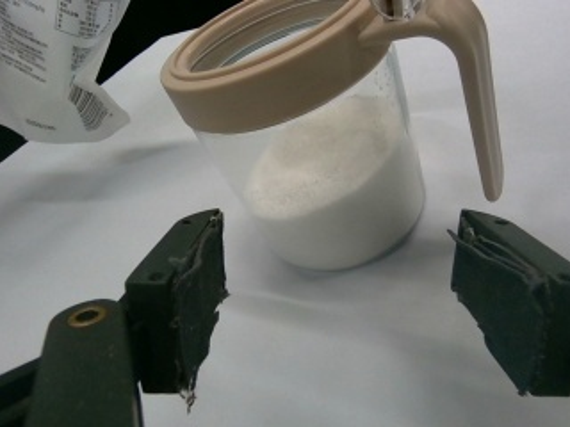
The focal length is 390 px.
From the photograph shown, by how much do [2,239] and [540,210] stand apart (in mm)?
358

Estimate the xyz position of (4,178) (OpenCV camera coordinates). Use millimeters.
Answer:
(-281, -35, 402)

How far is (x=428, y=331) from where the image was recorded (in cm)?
13.1

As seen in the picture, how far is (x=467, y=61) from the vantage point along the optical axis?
3.82 inches

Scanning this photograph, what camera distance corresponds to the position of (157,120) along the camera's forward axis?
363 mm

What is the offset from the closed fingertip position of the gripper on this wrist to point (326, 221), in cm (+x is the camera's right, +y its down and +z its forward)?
(0.1, -0.3, 3.1)

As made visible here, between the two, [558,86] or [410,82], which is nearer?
[558,86]

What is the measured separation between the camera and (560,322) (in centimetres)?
6.5

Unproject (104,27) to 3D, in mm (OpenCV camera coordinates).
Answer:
(-108, -112, 237)

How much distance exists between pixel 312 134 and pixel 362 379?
8.3cm

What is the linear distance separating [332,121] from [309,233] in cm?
4.7

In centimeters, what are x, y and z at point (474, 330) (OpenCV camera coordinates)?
(6.3, 3.9, 12.5)

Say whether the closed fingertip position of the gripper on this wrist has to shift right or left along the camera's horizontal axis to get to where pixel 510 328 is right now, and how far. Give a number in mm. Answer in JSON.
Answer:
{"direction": "right", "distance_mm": 30}

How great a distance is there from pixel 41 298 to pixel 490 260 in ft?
0.807

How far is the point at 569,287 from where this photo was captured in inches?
2.48

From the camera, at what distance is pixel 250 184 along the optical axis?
13.9 cm

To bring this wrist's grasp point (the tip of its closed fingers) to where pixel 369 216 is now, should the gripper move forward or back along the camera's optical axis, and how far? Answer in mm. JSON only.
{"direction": "forward", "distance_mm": 32}

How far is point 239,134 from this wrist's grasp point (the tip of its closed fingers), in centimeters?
4.2

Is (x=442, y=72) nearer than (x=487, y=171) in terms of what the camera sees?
No

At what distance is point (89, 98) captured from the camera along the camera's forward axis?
272mm

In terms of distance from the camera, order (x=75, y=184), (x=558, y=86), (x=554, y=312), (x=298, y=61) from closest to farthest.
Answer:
(x=554, y=312) < (x=298, y=61) < (x=558, y=86) < (x=75, y=184)

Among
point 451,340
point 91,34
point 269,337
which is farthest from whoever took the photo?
point 91,34

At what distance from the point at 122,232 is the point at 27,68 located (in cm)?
12.0

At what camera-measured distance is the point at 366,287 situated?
0.153 metres

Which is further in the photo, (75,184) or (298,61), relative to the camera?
(75,184)

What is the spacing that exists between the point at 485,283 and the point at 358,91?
68 mm

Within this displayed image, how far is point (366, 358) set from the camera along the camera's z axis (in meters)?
0.133
